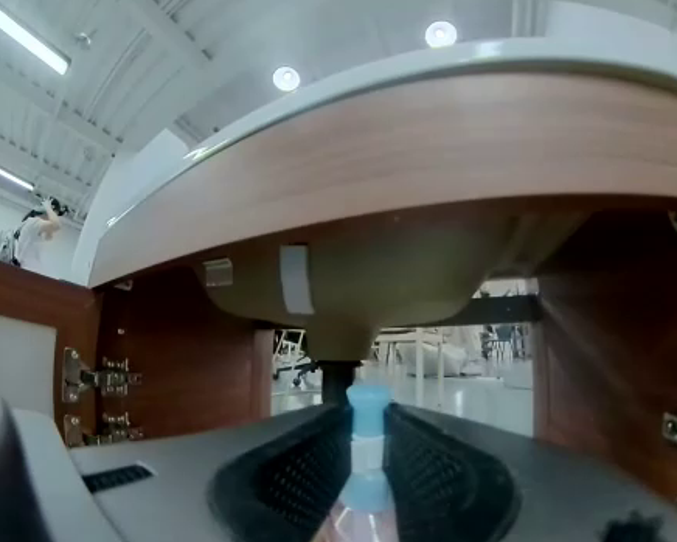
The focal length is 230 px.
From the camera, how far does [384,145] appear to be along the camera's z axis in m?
0.079

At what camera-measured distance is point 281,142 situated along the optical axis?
106 mm

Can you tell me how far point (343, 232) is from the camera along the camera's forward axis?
0.084 metres

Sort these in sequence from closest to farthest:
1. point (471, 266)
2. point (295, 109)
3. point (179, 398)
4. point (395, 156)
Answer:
point (395, 156) < point (295, 109) < point (471, 266) < point (179, 398)

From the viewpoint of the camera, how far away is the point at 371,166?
78 millimetres

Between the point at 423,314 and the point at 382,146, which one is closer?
the point at 382,146

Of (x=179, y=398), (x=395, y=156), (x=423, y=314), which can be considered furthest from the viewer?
(x=179, y=398)

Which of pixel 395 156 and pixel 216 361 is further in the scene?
pixel 216 361

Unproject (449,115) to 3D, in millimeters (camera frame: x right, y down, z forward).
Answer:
(39, -58, 72)

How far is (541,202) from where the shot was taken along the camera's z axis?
54 millimetres

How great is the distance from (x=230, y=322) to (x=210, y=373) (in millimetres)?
103

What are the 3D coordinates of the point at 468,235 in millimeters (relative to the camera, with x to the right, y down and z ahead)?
(87, -25, 142)

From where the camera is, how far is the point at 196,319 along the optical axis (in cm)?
36.6

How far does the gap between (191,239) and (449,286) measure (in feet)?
0.564

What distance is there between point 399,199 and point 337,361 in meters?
0.195

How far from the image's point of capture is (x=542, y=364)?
0.258 metres

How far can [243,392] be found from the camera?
427 mm

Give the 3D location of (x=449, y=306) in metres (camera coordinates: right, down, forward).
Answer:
(0.101, 0.032, 0.195)

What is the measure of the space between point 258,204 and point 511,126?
3.99 inches

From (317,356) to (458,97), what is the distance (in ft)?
0.771

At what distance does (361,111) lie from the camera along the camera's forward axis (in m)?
0.091

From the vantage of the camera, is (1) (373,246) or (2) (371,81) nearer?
(2) (371,81)
